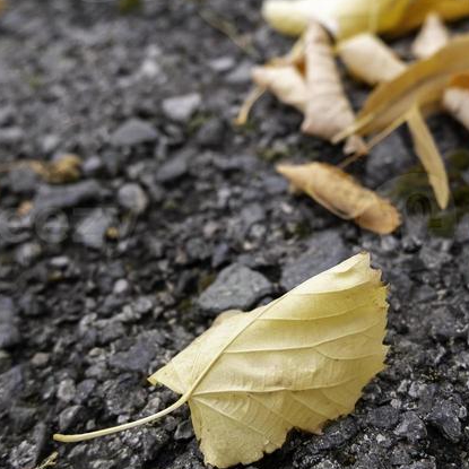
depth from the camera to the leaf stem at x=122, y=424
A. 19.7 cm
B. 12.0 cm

A

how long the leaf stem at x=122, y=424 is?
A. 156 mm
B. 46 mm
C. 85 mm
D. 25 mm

D

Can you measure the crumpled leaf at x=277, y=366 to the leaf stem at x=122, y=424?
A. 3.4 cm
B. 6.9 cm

A

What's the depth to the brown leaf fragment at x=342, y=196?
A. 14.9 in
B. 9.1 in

B

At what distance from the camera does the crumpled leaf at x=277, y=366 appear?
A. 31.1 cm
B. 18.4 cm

B

